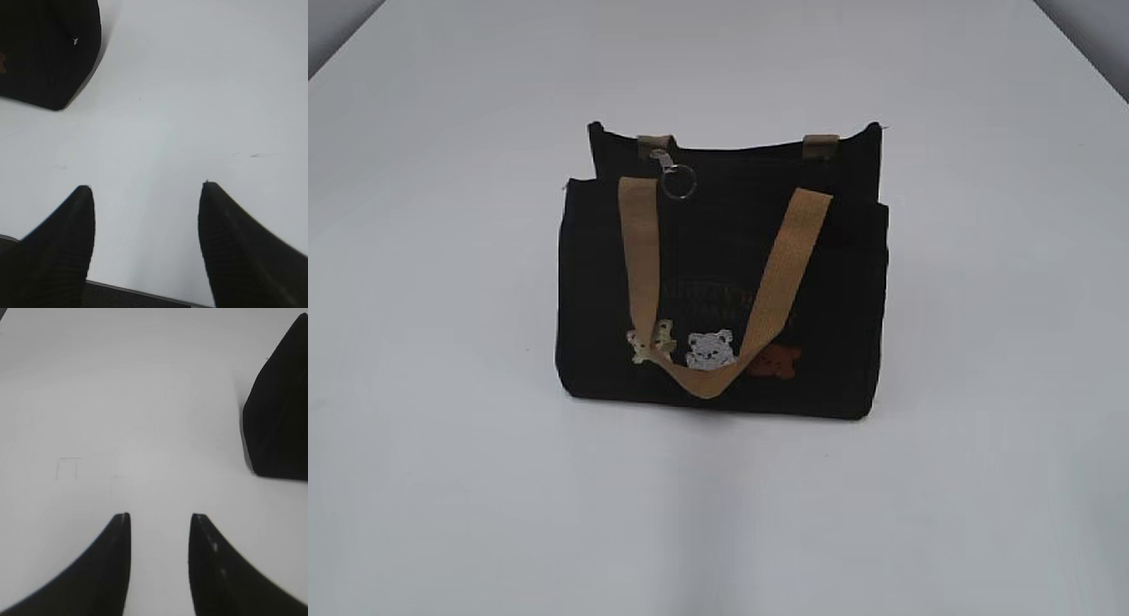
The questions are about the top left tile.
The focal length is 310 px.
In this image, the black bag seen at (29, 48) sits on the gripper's left.
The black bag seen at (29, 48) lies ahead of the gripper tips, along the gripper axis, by 11.6 in.
